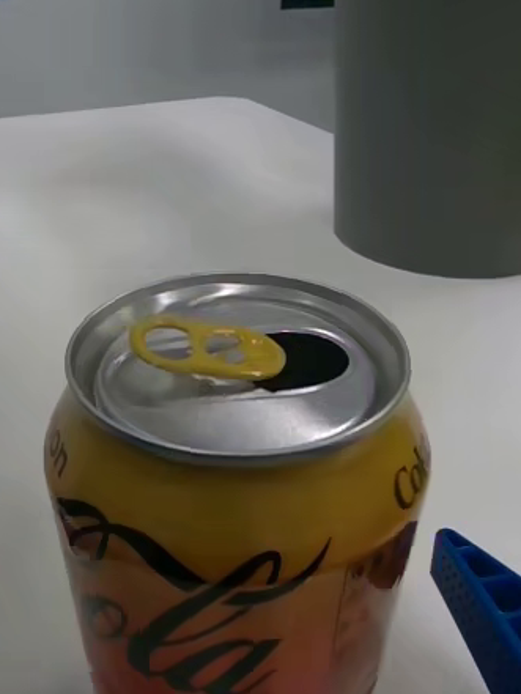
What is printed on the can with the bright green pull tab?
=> The pull tab is yellow, not green.
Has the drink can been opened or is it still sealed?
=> The can has been opened.
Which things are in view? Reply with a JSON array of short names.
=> ["drink can", "grey cylindrical object", "blue gripper finger", "white table"]
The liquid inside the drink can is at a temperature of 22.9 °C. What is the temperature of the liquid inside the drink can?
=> The liquid inside the drink can is at 22.9 °C.
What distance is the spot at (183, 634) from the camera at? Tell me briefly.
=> 3.5 in.
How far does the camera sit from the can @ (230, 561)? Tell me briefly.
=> That's 3.1 in.
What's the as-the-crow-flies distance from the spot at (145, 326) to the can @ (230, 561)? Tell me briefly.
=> Just about 1.7 in.
